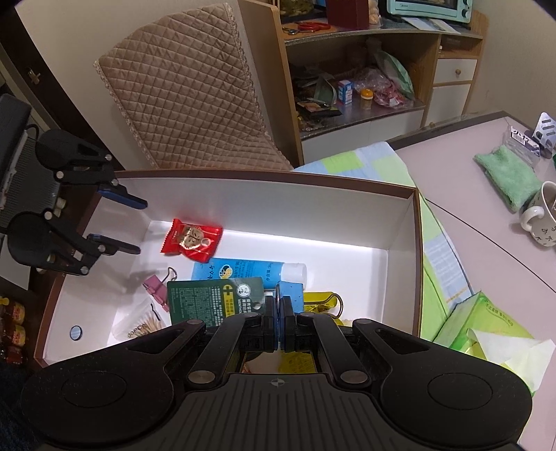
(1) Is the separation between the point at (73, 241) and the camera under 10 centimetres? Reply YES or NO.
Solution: NO
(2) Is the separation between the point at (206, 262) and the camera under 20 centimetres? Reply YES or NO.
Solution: NO
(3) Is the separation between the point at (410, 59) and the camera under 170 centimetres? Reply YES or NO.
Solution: YES
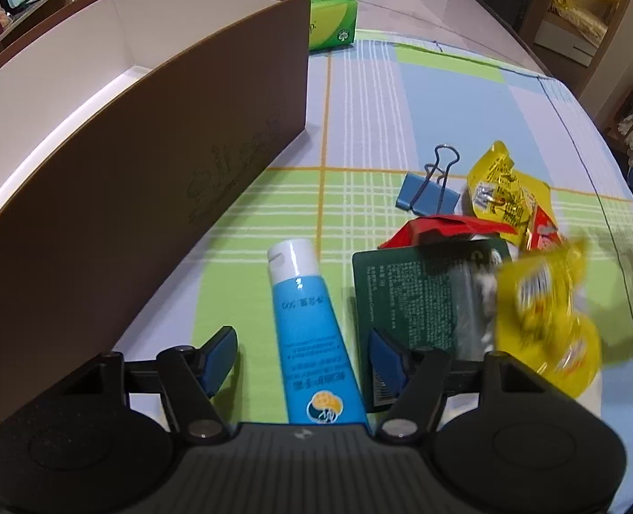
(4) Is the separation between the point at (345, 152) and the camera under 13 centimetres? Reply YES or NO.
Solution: NO
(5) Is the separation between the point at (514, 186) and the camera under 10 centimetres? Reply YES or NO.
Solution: NO
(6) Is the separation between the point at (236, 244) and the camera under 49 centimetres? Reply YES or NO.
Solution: YES
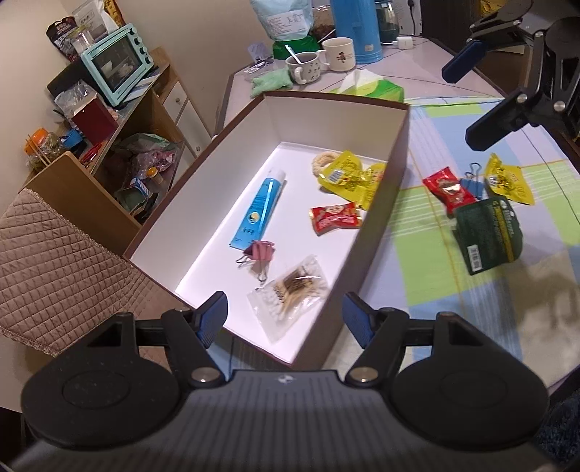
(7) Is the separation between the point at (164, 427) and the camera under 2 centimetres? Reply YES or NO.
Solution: NO
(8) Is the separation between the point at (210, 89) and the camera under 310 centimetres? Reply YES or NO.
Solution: YES
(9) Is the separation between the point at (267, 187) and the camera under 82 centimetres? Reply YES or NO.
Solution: YES
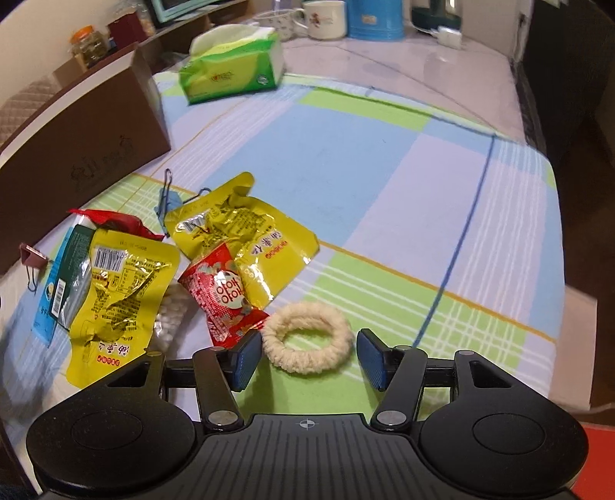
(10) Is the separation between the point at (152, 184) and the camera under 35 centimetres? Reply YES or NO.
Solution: YES
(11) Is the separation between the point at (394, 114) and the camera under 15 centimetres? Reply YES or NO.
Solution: NO
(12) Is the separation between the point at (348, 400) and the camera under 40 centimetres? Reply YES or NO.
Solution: YES
